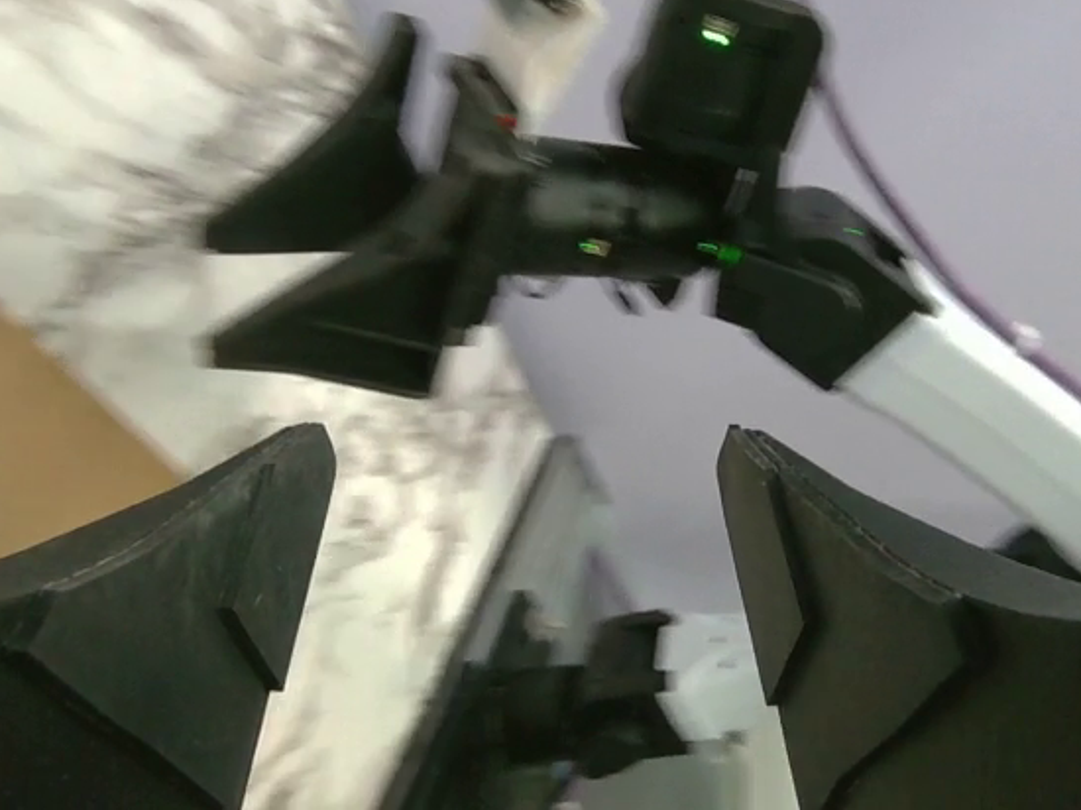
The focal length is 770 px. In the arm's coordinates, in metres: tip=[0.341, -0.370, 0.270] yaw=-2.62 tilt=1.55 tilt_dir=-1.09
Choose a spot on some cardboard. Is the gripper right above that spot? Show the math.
Cardboard: pixel (30, 461)
Going straight down, the gripper lands: left of the image
Gap right in the image ≈ -0.004 m
Gap up in the image ≈ 0.045 m
Image right, in the arm's axes = (cos(yaw), sin(yaw)) = (cos(-2.62), sin(-2.62)) = (-0.867, -0.498)
Image up, in the arm's axes = (-sin(yaw), cos(yaw)) = (0.498, -0.867)
Move = gap right · image right + gap up · image up = -0.004 · (-0.867, -0.498) + 0.045 · (0.498, -0.867) = (0.026, -0.037) m
New position = tip + move = (0.341, -0.370) + (0.026, -0.037) = (0.367, -0.407) m
Length of the move = √(0.026² + (-0.037)²) = 0.045 m
Lined up (within 0.02 m)? 0.045 ≥ 0.02, so no
